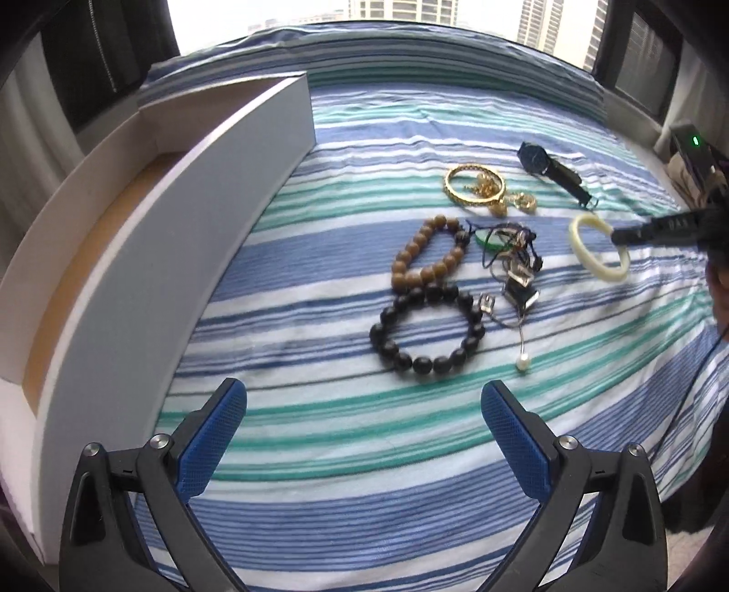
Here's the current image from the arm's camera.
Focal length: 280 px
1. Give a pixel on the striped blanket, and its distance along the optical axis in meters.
(365,433), 0.154 metres
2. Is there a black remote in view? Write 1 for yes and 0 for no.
0
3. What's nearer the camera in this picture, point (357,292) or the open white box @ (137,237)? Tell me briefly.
That would be the open white box @ (137,237).
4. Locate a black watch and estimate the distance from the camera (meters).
(547,171), 0.261 metres
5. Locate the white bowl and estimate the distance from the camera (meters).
There isn't a white bowl in this view.
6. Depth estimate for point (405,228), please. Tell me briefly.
About 0.230 metres from the camera.
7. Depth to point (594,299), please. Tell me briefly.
About 0.194 metres from the camera.
